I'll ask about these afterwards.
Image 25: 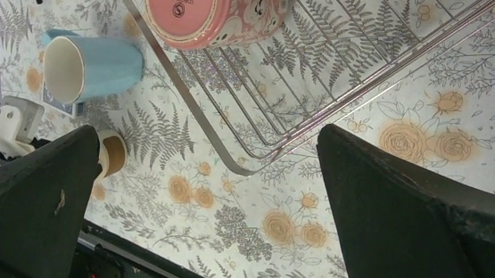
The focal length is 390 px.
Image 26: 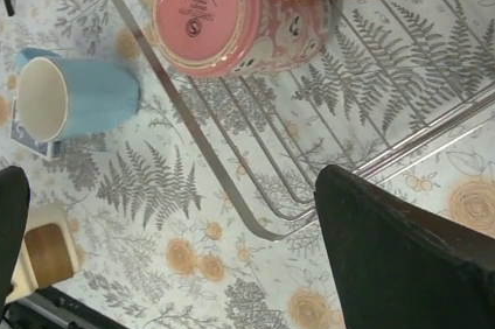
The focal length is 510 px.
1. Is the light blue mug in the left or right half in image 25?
left
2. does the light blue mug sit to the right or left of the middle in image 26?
left
